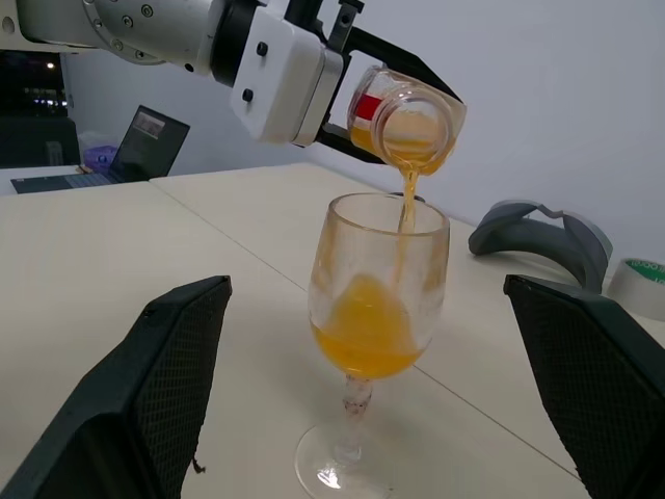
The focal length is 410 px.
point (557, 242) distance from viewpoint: 556 millimeters
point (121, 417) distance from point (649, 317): 596 millimeters
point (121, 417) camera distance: 56 millimeters
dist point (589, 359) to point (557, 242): 555 millimeters
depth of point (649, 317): 482 millimeters
